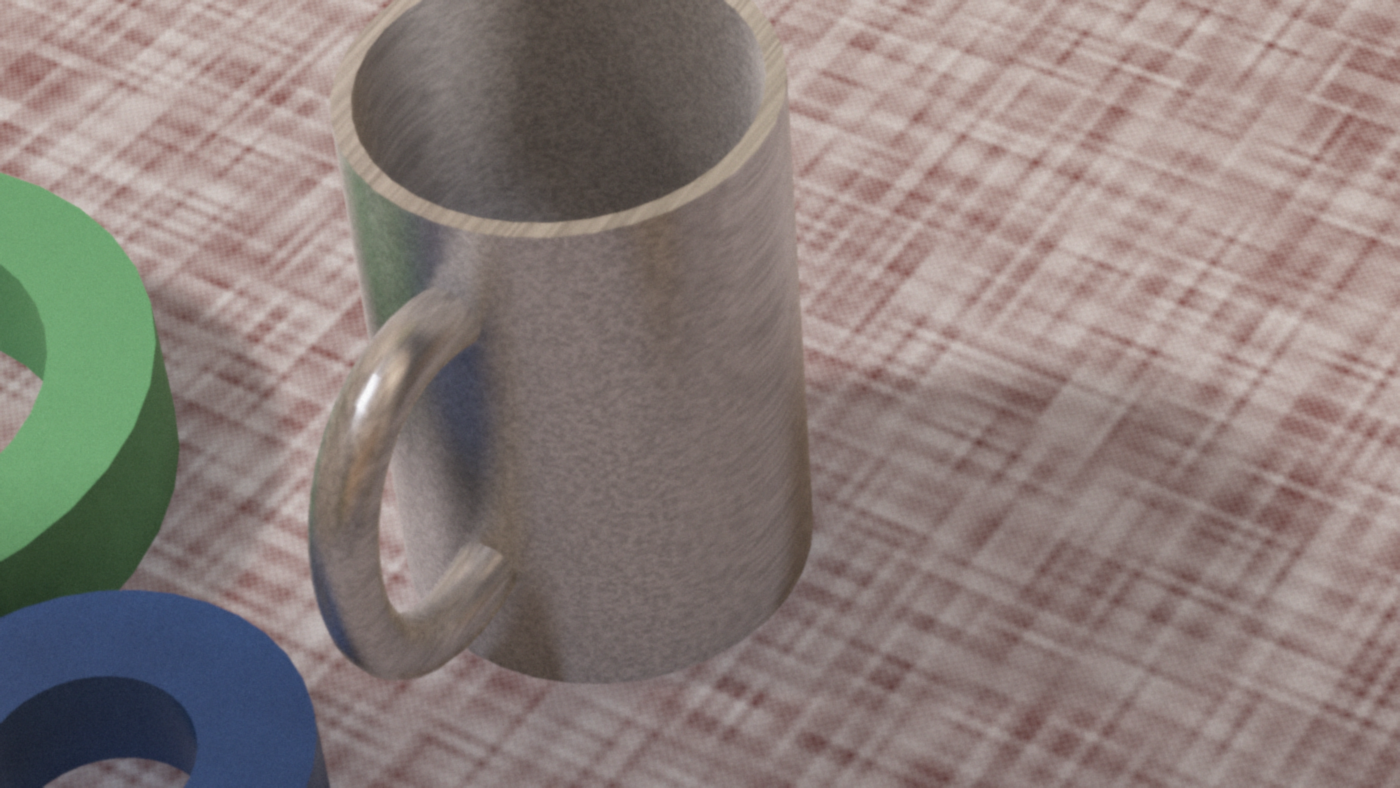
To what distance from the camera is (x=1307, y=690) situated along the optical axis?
1.808 feet

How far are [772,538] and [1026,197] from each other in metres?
0.11

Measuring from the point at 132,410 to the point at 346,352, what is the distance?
0.172 feet

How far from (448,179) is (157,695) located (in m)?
0.09

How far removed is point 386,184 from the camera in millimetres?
507

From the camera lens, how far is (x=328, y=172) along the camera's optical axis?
653 millimetres

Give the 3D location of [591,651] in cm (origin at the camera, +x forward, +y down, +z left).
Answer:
(55.6, 3.9, 1.7)

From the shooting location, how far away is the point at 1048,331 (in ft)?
2.01

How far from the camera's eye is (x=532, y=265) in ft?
1.64

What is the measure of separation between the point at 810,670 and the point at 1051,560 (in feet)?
0.14

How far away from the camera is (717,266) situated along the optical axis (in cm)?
51.2

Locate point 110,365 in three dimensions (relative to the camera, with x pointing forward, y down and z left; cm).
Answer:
(58.4, -0.5, 9.5)

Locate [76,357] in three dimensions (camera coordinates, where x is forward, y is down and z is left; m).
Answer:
(0.586, -0.006, 0.101)

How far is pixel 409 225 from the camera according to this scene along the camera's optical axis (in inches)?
19.86

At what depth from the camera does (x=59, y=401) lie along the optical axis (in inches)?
22.80

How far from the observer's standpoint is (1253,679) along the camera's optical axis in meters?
0.55

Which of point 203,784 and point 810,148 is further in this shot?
point 810,148

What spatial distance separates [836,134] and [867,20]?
33mm

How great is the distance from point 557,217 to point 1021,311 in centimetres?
8.7

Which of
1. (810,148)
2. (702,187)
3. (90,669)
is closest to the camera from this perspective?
(702,187)

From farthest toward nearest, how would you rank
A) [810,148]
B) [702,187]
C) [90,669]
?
[810,148] > [90,669] > [702,187]
